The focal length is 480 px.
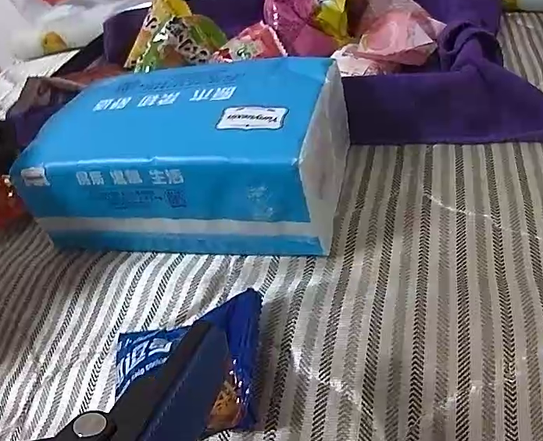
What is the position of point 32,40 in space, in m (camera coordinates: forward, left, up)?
(0.530, 0.317, 0.217)

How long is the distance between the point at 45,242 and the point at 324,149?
174mm

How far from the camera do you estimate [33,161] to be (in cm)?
21.4

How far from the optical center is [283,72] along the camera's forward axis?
213 millimetres

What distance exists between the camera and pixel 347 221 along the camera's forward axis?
0.712 feet

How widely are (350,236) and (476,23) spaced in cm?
19.0

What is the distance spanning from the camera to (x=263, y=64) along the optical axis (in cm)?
22.3

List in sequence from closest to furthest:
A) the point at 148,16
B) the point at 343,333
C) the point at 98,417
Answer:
the point at 98,417 < the point at 343,333 < the point at 148,16

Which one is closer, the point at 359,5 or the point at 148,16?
the point at 359,5

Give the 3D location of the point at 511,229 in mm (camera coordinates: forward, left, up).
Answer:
(190, -103, -4)

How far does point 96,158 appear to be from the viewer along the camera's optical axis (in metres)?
0.198

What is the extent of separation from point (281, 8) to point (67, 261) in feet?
0.678

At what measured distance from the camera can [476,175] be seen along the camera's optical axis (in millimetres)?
220

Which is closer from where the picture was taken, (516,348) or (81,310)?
(516,348)

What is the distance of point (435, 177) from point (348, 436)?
13.5 cm

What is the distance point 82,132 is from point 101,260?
0.209 feet

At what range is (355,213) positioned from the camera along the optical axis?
0.720ft

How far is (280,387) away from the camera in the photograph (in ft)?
0.538

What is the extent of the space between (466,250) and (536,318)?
0.144 feet

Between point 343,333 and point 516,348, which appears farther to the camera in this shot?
point 343,333

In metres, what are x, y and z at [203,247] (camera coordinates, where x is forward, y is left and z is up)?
(0.216, 0.031, -0.012)

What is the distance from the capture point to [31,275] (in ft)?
0.781

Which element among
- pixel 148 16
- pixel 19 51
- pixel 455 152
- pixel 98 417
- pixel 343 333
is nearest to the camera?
pixel 98 417
